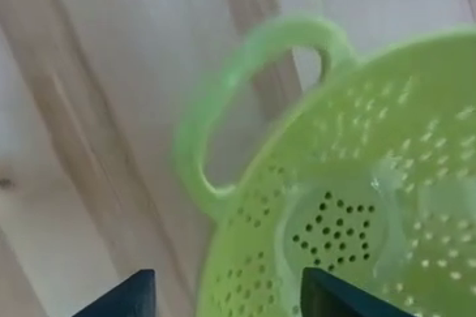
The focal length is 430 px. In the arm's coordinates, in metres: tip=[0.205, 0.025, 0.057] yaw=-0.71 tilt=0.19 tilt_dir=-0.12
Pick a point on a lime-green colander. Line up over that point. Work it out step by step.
Lime-green colander: at (428, 184)
Spot straight below the gripper: (197, 222)
Error right in the picture ~ 0.097 m
Error up in the picture ~ 0.015 m
Picture right, in the arm's axes = (cos(yaw), sin(yaw)) = (cos(-0.71), sin(-0.71)) = (0.758, -0.652)
Picture up, in the arm's axes = (-sin(yaw), cos(yaw)) = (0.652, 0.758)
Move = error right * picture right + error up * picture up = 0.097 * (0.758, -0.652) + 0.015 * (0.652, 0.758) = (0.083, -0.052) m
New position = tip + move = (0.205, 0.025) + (0.083, -0.052) = (0.288, -0.027) m
Length of the move = sqrt(0.083**2 + (-0.052)**2) = 0.098 m
Lined up before moving (within 0.02 m)? 0.098 >= 0.02, so no
